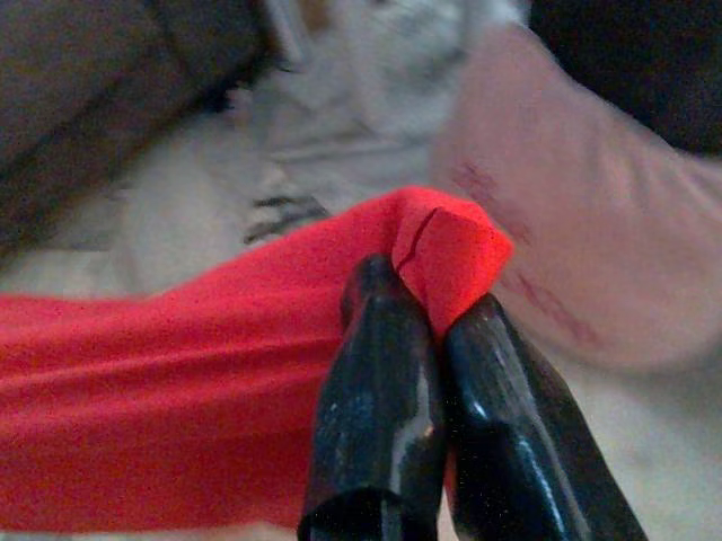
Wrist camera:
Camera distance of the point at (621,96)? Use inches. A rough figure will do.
20in

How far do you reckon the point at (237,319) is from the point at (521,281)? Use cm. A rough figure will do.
55cm

